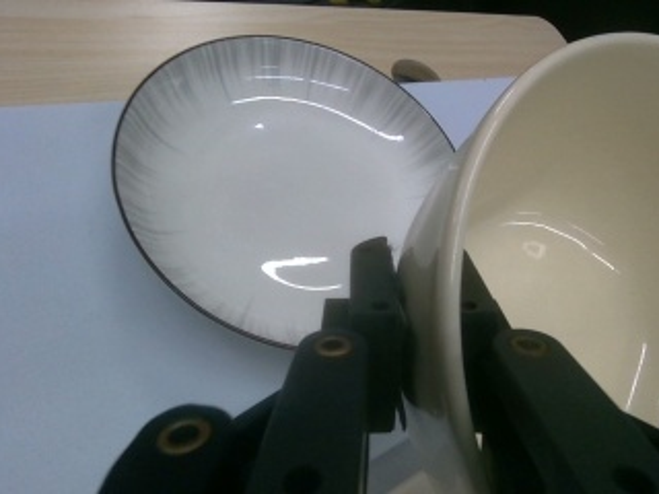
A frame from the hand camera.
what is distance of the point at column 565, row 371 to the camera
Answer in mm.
I'd estimate 59 millimeters.
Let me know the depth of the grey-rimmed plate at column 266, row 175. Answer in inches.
Its depth is about 9.3 inches.
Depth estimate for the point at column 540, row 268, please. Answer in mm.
Maybe 121 millimeters.
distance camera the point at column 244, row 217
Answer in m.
I'd say 0.222 meters.
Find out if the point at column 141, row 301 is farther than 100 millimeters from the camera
Yes.
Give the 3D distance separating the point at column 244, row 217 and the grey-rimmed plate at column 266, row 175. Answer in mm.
Roughly 28 millimeters.
